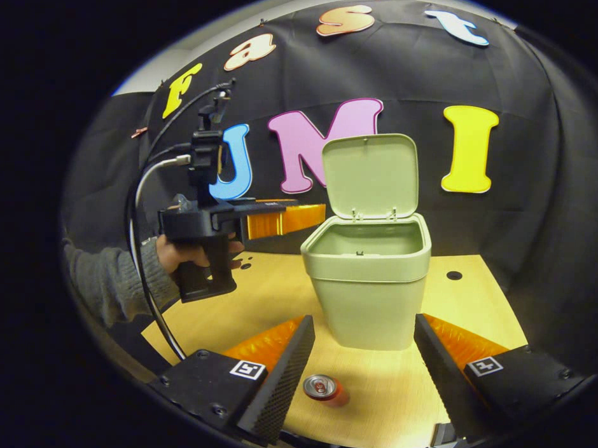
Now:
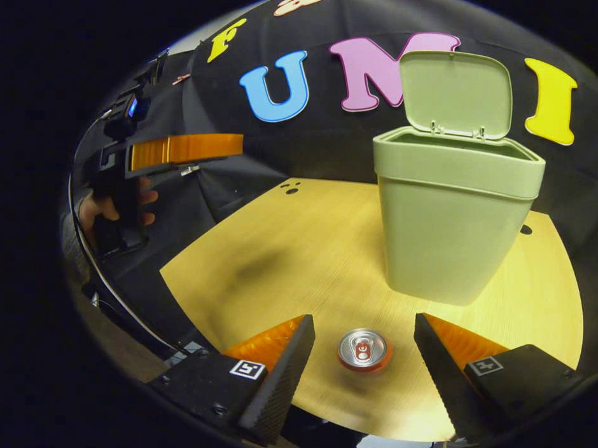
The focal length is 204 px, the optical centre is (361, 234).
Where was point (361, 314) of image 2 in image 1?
[319, 365]
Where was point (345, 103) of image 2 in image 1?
[284, 186]
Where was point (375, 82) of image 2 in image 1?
[307, 163]
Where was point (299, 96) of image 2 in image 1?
[243, 176]
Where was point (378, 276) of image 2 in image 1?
[329, 338]
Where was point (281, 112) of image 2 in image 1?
[229, 191]
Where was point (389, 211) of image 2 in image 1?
[322, 299]
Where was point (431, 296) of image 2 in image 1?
[373, 347]
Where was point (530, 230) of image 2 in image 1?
[459, 275]
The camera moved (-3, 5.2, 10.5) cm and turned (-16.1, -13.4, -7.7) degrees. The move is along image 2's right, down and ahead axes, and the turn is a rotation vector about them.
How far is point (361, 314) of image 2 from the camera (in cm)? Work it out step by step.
In image 1: (319, 365)
Lens distortion: too large to triangulate
Depth ≈ 30.7 cm
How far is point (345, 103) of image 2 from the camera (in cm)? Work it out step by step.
In image 1: (284, 186)
Lens distortion: too large to triangulate
Depth ≈ 47.6 cm
